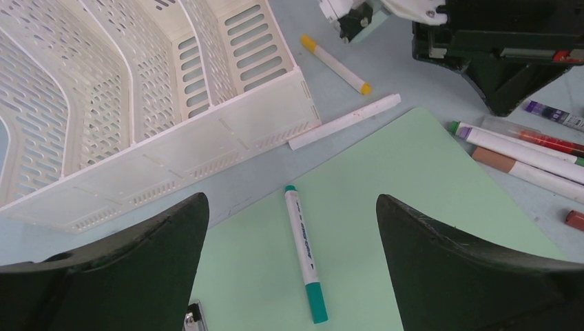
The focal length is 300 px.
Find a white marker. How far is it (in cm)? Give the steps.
Pixel: (380, 106)
Opposite edges: (290, 146), (400, 97)
Apparent span = √((400 − 290)² + (146 − 97)²) = 120 px
Real span ≈ 12.2 cm
Distance from the camera = focal length × real span ÷ apparent span = 300 × 12.2 ÷ 120 = 30.5 cm
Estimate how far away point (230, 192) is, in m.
0.319
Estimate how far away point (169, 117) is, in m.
0.352
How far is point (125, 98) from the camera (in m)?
0.416
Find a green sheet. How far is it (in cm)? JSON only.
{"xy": [408, 163], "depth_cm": 27.4}
